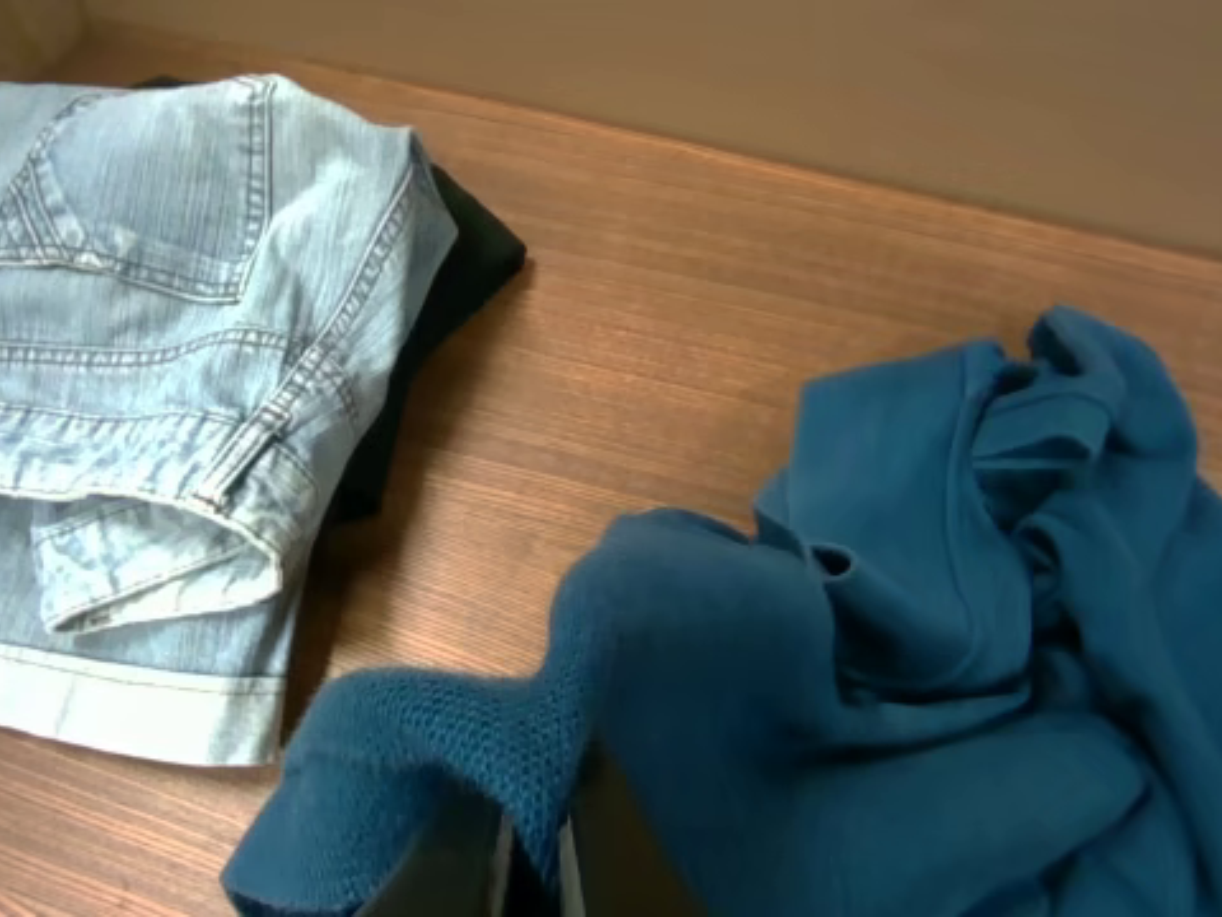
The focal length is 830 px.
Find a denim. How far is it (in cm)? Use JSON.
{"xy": [192, 238], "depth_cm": 37.1}
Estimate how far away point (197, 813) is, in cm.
34.1
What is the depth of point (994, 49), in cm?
40.2
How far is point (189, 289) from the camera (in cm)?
37.1
